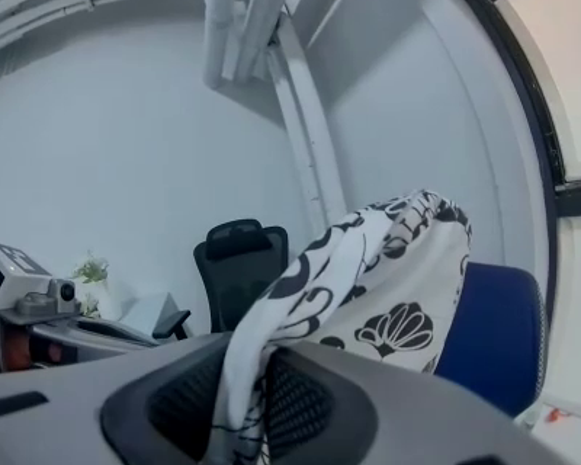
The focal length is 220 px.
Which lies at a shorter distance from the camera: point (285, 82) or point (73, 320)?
Point (73, 320).
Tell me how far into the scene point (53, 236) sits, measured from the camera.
About 84.4 cm.
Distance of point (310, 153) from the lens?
About 102.4 cm.
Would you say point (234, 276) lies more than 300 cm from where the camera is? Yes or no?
No.
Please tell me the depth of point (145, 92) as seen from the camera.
About 106.5 cm.
